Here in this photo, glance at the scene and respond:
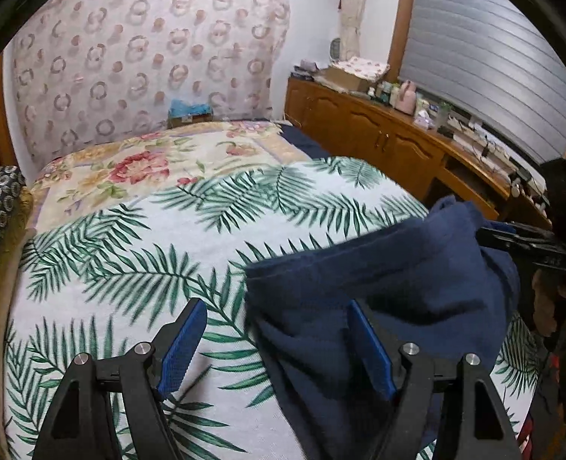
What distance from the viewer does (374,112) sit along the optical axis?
3.942 feet

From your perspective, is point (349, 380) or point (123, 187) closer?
point (349, 380)

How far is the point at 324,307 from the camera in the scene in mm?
134

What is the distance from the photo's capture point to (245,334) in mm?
144

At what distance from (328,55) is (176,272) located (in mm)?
2365

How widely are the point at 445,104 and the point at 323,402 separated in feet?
5.353

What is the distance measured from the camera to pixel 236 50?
4.541ft

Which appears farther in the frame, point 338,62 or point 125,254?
point 338,62

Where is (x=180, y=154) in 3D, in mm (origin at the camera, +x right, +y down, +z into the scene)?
(-425, -321, 875)

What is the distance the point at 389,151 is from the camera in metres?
1.190

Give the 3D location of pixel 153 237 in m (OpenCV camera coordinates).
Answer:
(-0.120, 0.006, 0.193)

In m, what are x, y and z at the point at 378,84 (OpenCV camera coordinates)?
(0.698, -1.072, 1.357)

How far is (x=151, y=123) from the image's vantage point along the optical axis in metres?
1.461

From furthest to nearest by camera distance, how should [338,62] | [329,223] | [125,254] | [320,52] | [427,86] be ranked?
[320,52], [338,62], [427,86], [329,223], [125,254]

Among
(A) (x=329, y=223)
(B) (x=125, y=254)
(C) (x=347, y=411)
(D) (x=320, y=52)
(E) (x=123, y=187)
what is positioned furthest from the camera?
(D) (x=320, y=52)

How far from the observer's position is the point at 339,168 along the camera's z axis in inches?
13.44

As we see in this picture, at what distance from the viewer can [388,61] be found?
128.5cm

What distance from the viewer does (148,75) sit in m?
1.201

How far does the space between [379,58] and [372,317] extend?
2.003m

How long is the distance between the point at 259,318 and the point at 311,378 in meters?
0.051

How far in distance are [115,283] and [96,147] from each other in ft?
3.880

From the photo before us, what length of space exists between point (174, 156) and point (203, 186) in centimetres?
74.1

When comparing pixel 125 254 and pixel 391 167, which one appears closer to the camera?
pixel 125 254
